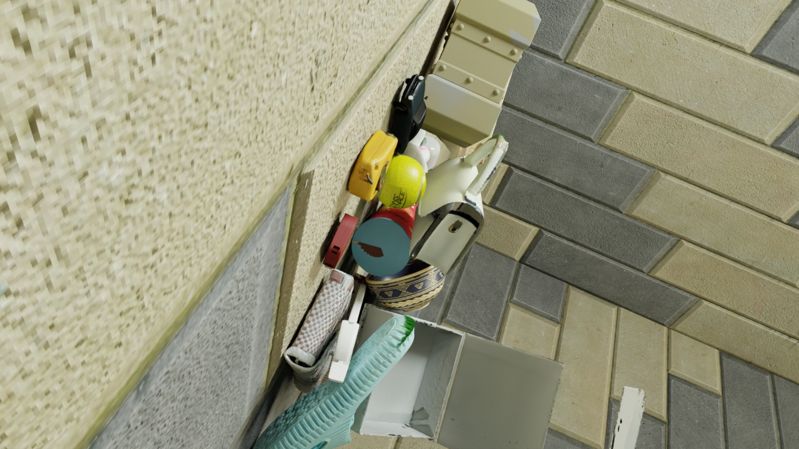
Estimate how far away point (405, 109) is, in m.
0.63
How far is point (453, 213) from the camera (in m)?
0.68
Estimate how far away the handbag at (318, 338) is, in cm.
71.9
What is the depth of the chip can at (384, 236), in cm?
85.8
